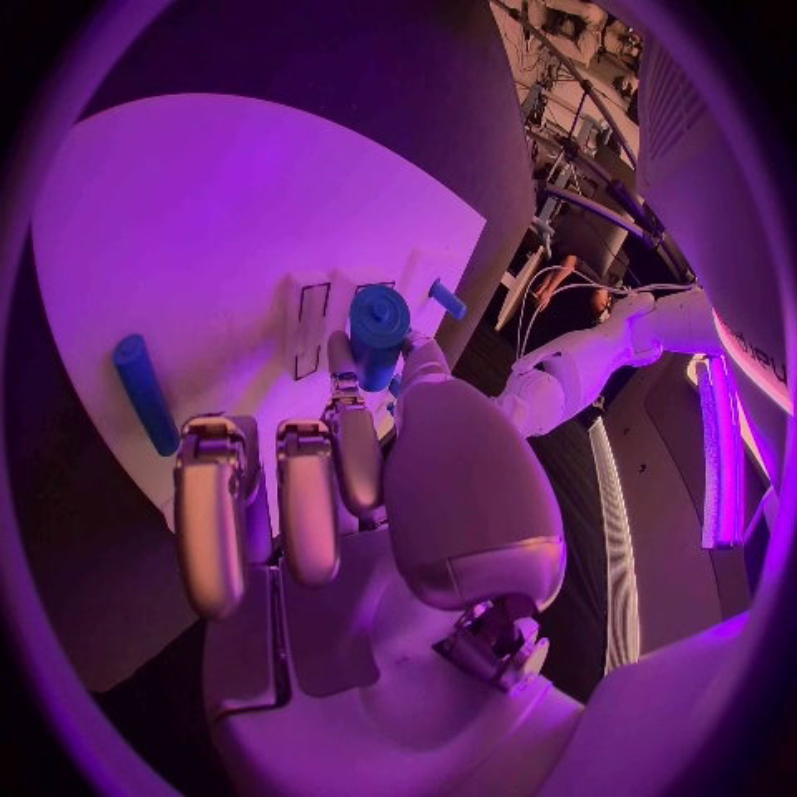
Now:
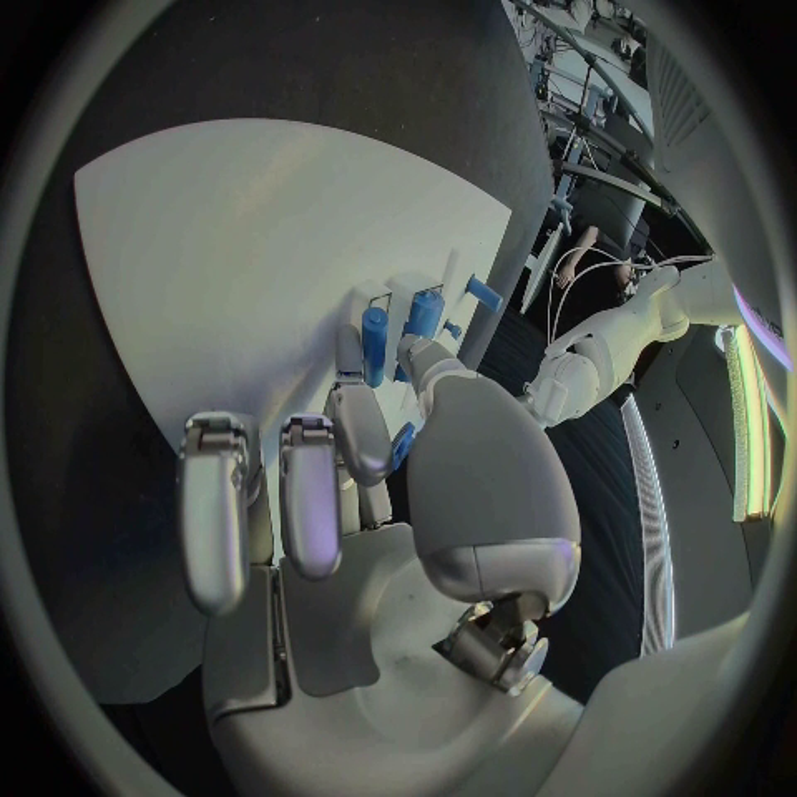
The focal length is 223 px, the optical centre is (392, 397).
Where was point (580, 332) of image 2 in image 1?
[549, 350]
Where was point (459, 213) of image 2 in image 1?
[422, 211]
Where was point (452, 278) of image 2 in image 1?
[412, 279]
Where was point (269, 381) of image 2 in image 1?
[196, 368]
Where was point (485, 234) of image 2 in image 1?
[454, 240]
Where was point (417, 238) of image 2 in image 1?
[370, 230]
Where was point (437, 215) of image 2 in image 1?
[395, 209]
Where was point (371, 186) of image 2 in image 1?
[313, 168]
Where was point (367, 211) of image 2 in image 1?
[308, 195]
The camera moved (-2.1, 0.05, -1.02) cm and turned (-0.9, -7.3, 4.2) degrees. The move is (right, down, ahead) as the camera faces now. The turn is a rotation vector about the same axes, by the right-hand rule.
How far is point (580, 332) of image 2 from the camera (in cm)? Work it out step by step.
In image 1: (549, 350)
Lens distortion: too large to triangulate
Depth ≈ 29.0 cm
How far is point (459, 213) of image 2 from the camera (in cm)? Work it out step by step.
In image 1: (422, 211)
Lens distortion: too large to triangulate
Depth ≈ 15.6 cm
